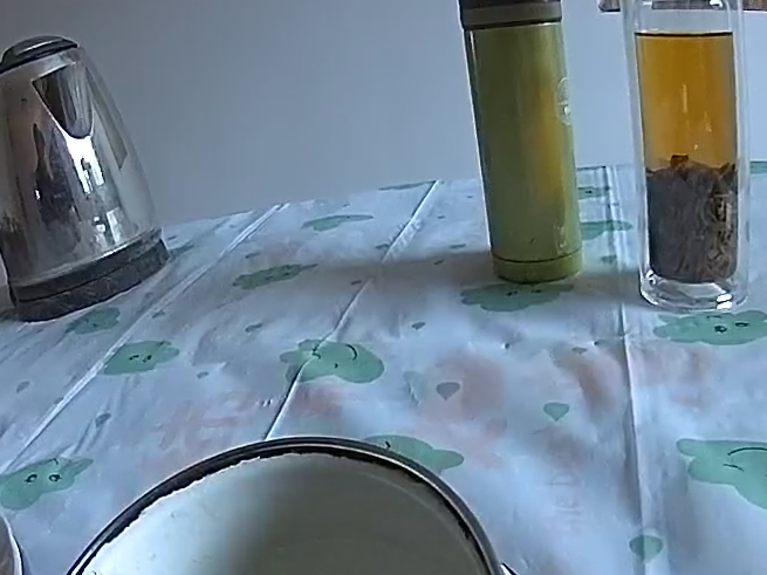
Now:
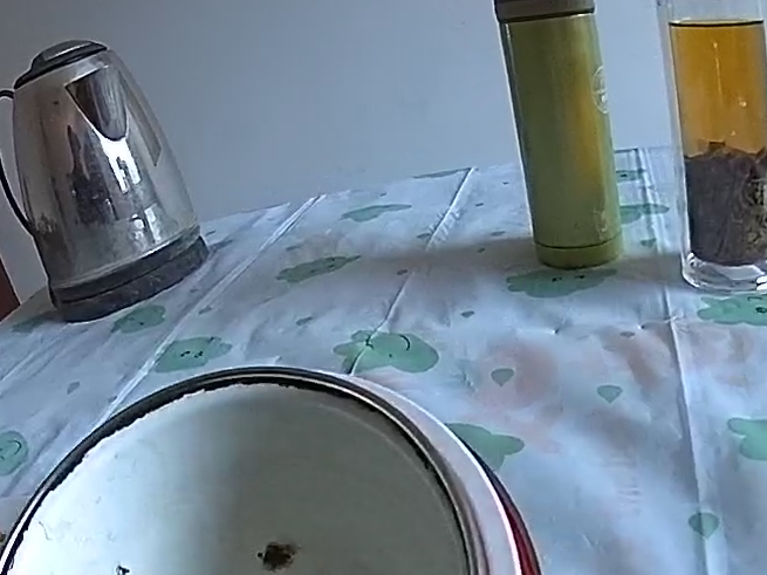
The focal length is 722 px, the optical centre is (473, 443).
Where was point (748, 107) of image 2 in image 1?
[713, 120]
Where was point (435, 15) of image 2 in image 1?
[414, 30]
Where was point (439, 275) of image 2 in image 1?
[394, 287]
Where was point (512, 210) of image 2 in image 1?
[473, 223]
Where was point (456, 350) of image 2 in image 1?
[403, 362]
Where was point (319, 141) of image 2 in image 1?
[292, 151]
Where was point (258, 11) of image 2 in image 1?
[238, 18]
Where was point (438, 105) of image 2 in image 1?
[413, 120]
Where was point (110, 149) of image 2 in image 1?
[74, 148]
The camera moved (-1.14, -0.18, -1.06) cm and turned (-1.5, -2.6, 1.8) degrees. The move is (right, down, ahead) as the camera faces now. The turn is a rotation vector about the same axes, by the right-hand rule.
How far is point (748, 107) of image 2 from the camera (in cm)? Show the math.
Match in image 1: (713, 120)
Lens distortion: too large to triangulate
Estimated depth ≈ 33.1 cm
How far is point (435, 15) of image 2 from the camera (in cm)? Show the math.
Match in image 1: (414, 30)
Lens distortion: too large to triangulate
Estimated depth ≈ 149.5 cm
